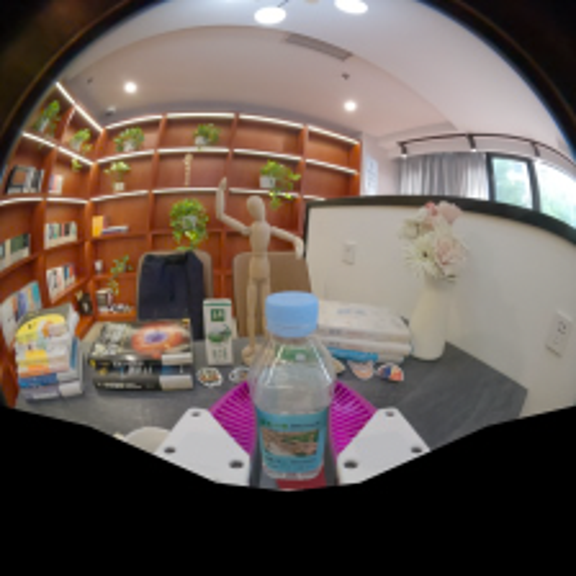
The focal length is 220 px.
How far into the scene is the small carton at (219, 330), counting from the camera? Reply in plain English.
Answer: Judging by eye, the small carton at (219, 330) is 401 millimeters from the camera.
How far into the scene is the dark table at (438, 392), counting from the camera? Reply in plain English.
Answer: Judging by eye, the dark table at (438, 392) is 336 millimeters from the camera.
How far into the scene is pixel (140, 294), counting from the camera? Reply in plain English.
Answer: Judging by eye, pixel (140, 294) is 849 millimeters from the camera.
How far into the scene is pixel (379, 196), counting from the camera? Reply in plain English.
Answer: Judging by eye, pixel (379, 196) is 777 millimeters from the camera.
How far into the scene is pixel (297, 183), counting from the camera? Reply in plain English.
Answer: Judging by eye, pixel (297, 183) is 2378 millimeters from the camera.
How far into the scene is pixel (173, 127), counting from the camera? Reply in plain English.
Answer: Judging by eye, pixel (173, 127) is 1708 millimeters from the camera.
